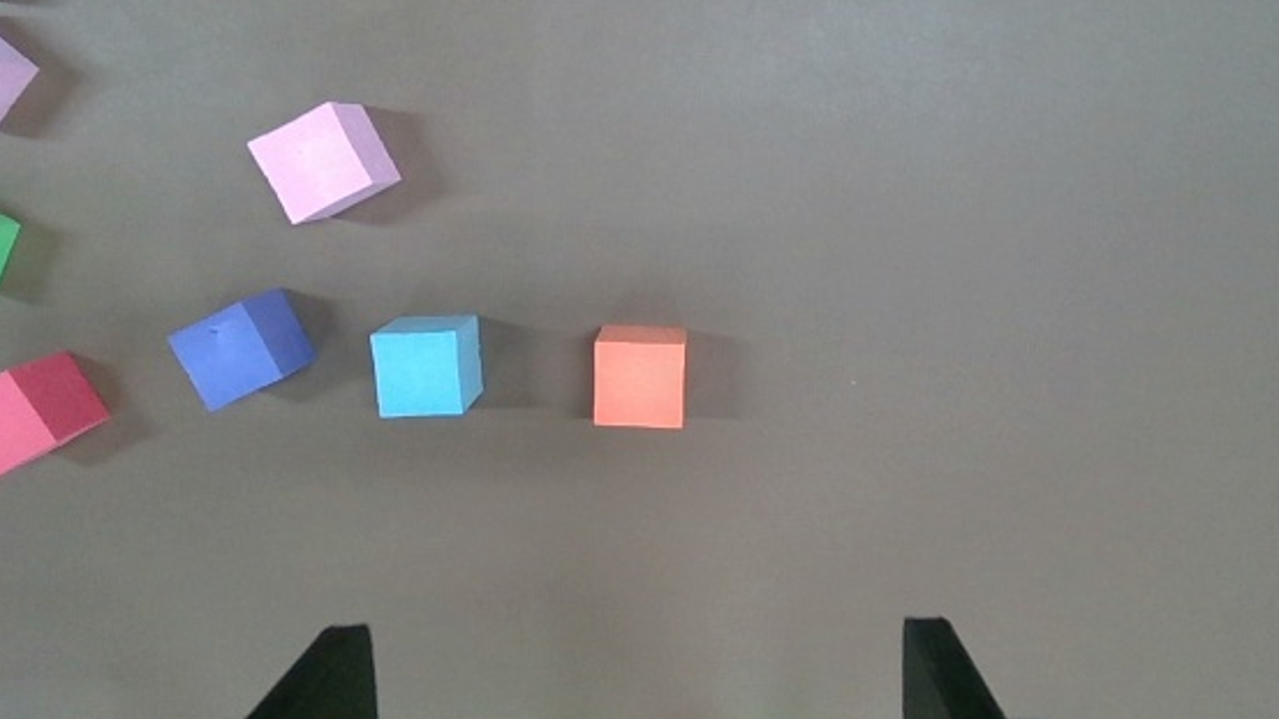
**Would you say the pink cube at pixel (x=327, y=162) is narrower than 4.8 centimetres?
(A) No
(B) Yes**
(A) No

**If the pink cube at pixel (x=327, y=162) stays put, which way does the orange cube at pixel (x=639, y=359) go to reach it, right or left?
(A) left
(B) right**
(A) left

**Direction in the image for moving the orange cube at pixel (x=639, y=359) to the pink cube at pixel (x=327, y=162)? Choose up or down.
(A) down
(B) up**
(B) up

